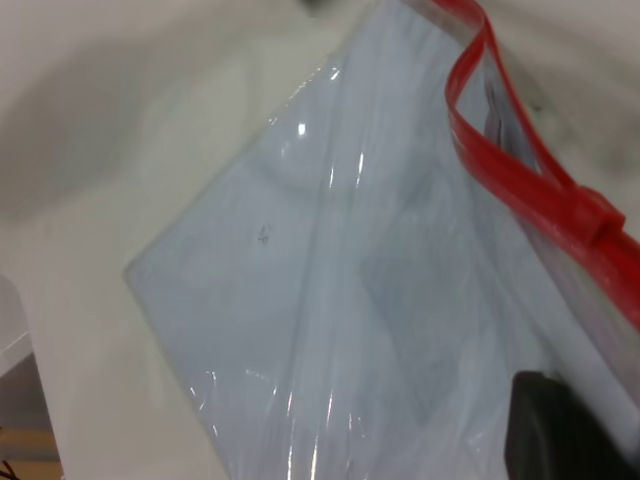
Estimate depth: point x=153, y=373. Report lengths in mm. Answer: 349
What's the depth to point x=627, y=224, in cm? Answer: 25.1
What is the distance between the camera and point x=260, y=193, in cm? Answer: 35.0
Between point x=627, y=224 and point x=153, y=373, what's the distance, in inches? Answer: 9.6
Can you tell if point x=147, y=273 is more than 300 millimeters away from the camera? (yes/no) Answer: Yes
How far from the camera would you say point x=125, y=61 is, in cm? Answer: 44.2
